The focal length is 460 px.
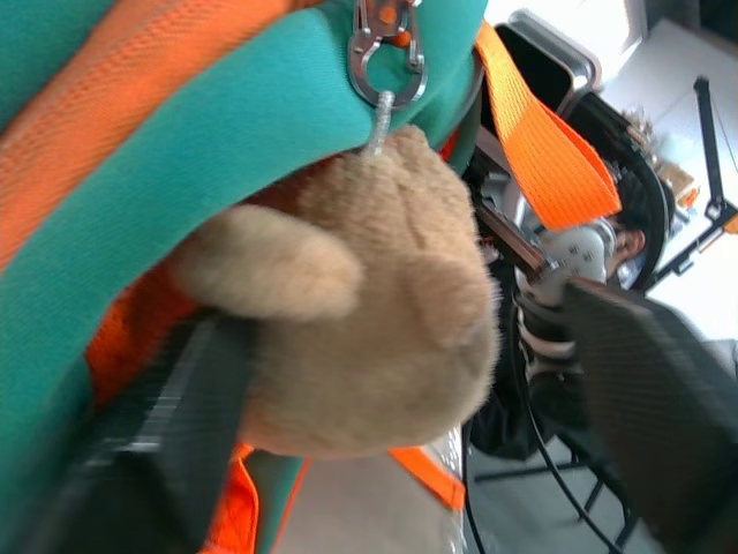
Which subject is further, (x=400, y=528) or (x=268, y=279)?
(x=400, y=528)

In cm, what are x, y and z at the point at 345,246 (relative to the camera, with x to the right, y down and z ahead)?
(-0.4, -0.6, 8.2)

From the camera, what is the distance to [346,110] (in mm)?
76

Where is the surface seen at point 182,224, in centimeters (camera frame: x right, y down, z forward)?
(-2.7, -0.8, 6.5)

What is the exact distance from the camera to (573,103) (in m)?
0.150

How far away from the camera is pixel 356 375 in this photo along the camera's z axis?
0.086 meters

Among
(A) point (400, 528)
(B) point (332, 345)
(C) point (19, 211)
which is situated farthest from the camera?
(A) point (400, 528)

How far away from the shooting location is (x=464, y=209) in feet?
0.317

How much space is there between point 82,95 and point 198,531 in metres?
0.064

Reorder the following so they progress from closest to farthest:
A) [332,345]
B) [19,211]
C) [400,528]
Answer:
[19,211], [332,345], [400,528]

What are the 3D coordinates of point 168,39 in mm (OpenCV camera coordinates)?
(-28, -34, 64)

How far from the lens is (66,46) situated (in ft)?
0.211

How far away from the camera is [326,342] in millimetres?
85

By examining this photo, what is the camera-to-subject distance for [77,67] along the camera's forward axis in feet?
0.204

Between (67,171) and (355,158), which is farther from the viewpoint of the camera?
(355,158)

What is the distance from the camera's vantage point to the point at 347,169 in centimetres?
8.6

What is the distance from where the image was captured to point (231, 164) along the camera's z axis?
2.60 inches

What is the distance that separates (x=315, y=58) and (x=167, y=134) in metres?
0.026

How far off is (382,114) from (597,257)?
0.720 ft

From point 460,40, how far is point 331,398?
0.074m

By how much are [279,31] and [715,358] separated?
0.080 metres

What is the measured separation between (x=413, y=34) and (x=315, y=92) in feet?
0.078
